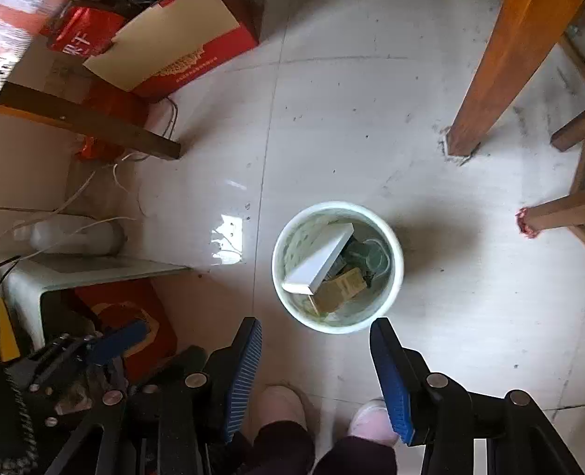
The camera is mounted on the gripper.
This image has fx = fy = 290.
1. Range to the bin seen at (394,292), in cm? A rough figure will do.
Approximately 35 cm.
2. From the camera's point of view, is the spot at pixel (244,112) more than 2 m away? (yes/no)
no
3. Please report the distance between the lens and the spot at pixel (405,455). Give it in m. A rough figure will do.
Close to 0.48 m.
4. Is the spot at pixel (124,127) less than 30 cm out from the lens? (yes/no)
no
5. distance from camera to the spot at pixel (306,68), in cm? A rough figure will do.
Its depth is about 59 cm.
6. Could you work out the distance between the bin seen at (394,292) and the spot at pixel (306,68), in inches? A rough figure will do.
roughly 21 in
